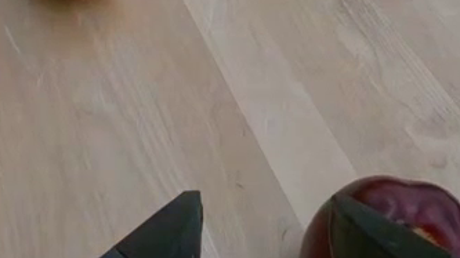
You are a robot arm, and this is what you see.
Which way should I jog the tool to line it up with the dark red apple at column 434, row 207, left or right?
Right

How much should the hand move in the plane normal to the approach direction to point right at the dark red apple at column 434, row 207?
Right: 6.8 centimeters, then down: 3.0 centimeters

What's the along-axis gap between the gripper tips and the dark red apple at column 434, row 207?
5.3 centimeters

